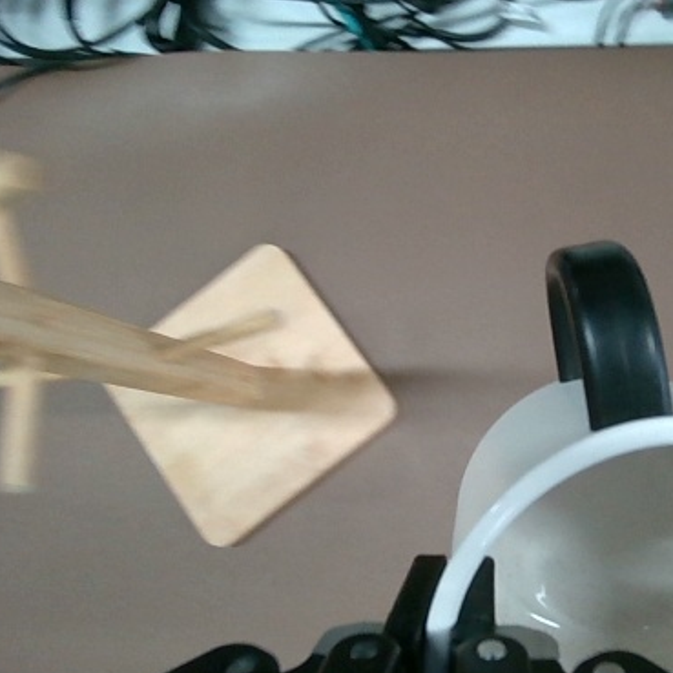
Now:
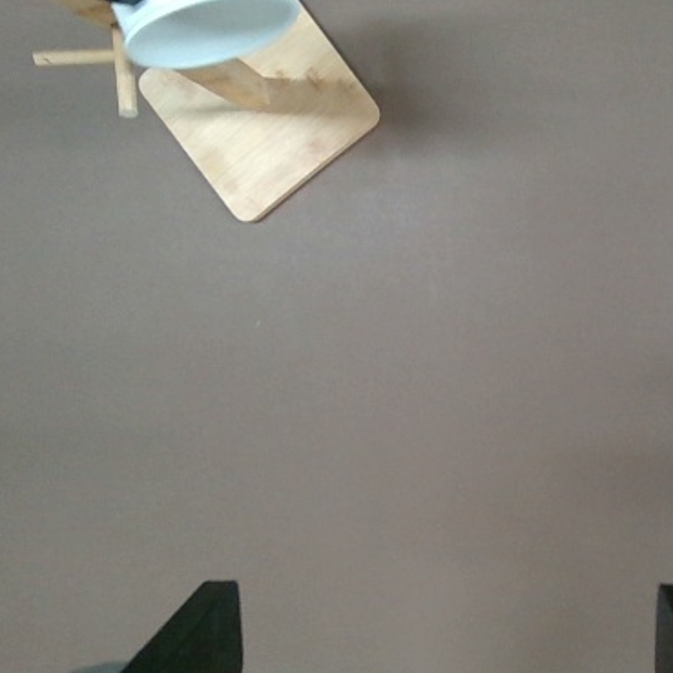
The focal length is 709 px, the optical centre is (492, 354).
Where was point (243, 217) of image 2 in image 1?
[216, 541]
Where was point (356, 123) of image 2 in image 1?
[366, 422]
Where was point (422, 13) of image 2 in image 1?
[450, 289]
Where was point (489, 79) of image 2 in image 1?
[534, 365]
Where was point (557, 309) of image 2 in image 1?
hidden
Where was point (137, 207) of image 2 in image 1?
[85, 524]
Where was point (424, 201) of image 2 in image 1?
[451, 520]
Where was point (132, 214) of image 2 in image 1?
[77, 533]
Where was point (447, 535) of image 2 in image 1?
out of view
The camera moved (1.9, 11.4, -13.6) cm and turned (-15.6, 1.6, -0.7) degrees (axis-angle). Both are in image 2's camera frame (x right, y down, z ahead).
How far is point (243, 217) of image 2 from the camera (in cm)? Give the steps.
In image 1: (216, 541)
Lens distortion: small
With the camera's turn undone = (216, 541) rotated by (15.6, -1.6, 0.7) degrees = (201, 341)
Parallax in y = 341 - 217 = 124 px
Pixels from centre = 341 - 354 = -13 px
Depth = (focal length * move down - pixels from centre * move ahead) / parallax = (709 * 11.4 - (-13) * (-13.6)) / 124 = (8082.6 - 176.8) / 124 = 7905.8 / 124 = 63.8 cm
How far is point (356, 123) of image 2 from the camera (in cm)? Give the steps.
In image 1: (366, 422)
Lens distortion: small
With the camera's turn undone = (366, 422) rotated by (15.6, -1.6, 0.7) degrees = (344, 226)
Parallax in y = 226 - 123 = 103 px
Pixels from centre = 226 - 354 = -128 px
Depth = (focal length * move down - pixels from centre * move ahead) / parallax = (709 * 11.4 - (-128) * (-13.6)) / 103 = (8082.6 - 1740.8) / 103 = 6341.8 / 103 = 61.6 cm
